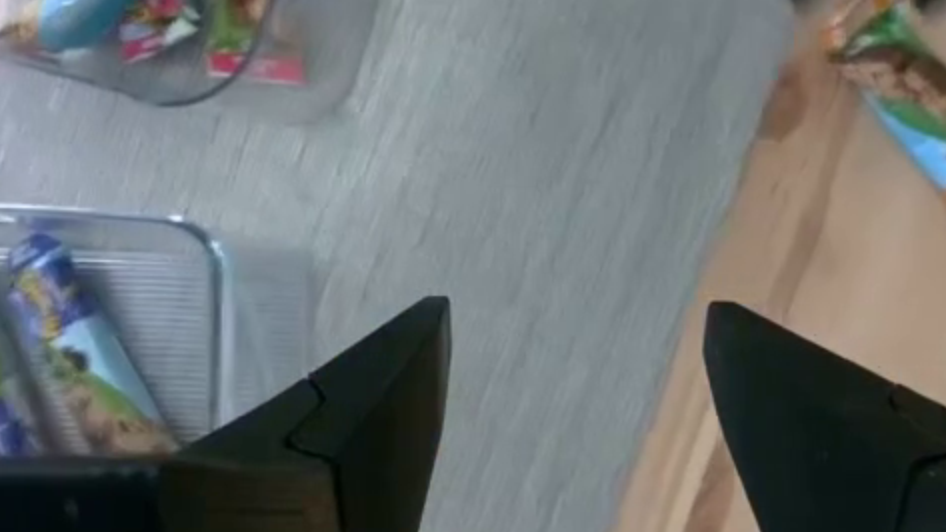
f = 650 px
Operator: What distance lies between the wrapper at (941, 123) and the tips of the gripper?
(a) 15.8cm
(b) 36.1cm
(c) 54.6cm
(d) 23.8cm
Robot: (d)
